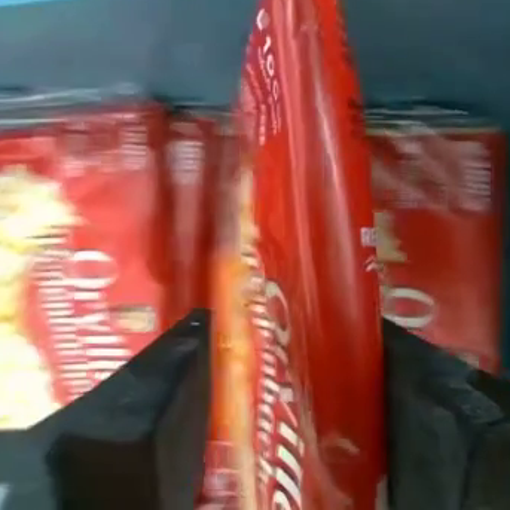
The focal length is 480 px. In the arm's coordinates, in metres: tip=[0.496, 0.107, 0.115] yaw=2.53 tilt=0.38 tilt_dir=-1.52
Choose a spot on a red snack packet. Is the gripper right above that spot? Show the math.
Red snack packet: at (298, 341)
Going straight down, the gripper lands at: (289, 331)
Offset right in the picture ≈ 0.006 m
Offset up in the picture ≈ 0.004 m
Picture right, in the arm's axes = (cos(yaw), sin(yaw)) = (cos(2.53), sin(2.53)) = (-0.819, 0.574)
Picture up, in the arm's axes = (-sin(yaw), cos(yaw)) = (-0.574, -0.819)
Move = offset right × picture right + offset up × picture up = 0.006 × (-0.819, 0.574) + 0.004 × (-0.574, -0.819) = (-0.007, 0.000) m
Target = tip + move = (0.496, 0.107) + (-0.007, 0.000) = (0.489, 0.107) m
Length of the move = √((-0.007)² + 0.000²) = 0.007 m
Lined up (within 0.02 m)? 0.007 < 0.02, so yes
